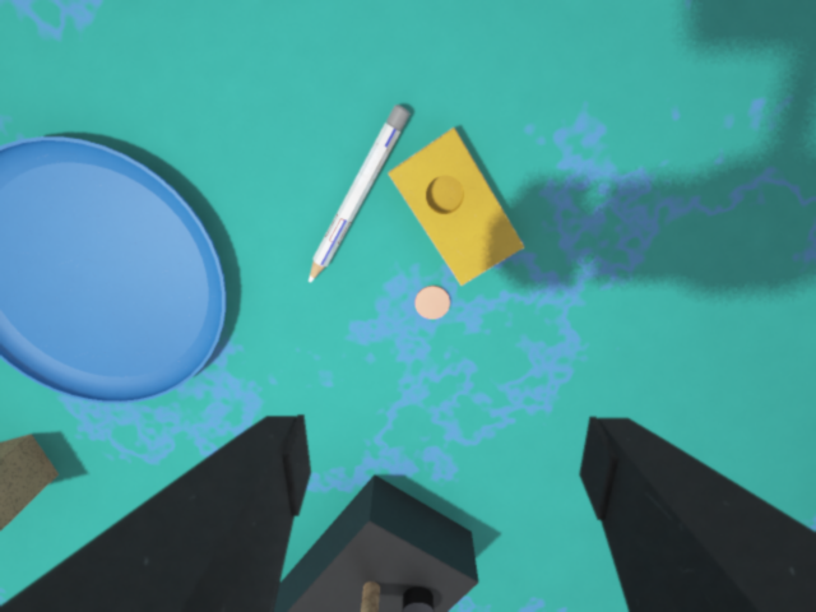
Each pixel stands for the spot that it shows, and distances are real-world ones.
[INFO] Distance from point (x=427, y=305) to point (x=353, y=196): 2.7 inches
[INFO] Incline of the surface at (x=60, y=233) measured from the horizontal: 0°
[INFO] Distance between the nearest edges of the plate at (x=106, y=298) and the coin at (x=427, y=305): 3.8 inches
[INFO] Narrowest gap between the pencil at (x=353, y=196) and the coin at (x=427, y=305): 1.9 inches
